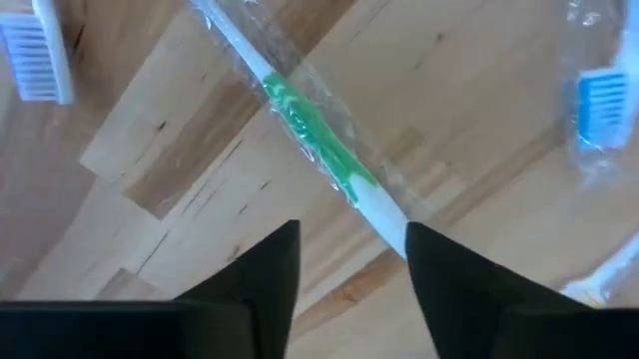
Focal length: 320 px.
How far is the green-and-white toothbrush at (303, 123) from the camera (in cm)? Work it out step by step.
Real size ≈ 1.3 cm
Endpoints: (293, 133), (319, 111)
Size in the image = sqrt((319 - 293)^2 + (133 - 111)^2) = 34 px
Depth = focal length * real size / size in the image = 320 * 1.3 / 34 = 12.2 cm
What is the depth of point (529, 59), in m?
0.118
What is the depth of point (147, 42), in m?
0.119
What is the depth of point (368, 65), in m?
0.121
